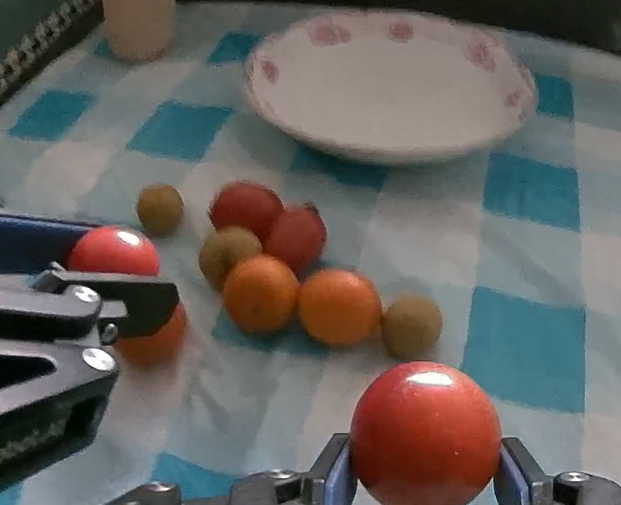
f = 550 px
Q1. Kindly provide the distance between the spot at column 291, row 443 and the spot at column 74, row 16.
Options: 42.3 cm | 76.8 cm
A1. 42.3 cm

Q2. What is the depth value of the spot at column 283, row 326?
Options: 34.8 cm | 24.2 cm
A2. 24.2 cm

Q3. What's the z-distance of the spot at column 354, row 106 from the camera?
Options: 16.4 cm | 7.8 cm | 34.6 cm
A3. 34.6 cm

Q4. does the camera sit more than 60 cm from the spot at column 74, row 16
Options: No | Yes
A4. No

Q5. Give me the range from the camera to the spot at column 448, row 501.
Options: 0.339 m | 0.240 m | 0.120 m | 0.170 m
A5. 0.120 m

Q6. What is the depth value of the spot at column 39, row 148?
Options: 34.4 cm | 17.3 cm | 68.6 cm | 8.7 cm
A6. 34.4 cm

